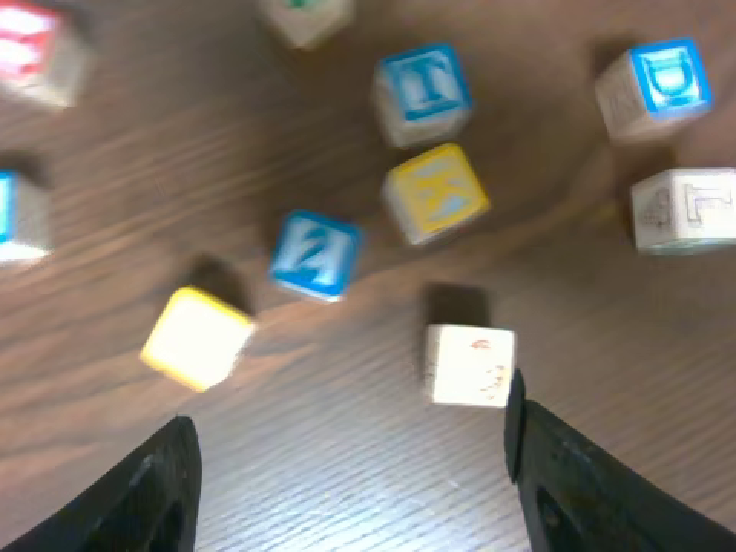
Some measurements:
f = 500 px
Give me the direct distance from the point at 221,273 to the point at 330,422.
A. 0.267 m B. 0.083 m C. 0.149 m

B.

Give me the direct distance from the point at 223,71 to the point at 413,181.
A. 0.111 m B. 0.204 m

A.

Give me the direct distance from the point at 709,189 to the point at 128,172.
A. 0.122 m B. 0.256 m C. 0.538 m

B.

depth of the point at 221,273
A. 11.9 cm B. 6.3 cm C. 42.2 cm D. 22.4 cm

D.

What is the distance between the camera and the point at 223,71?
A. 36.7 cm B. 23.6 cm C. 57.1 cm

B.

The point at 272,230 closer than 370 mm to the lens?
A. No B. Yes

B.

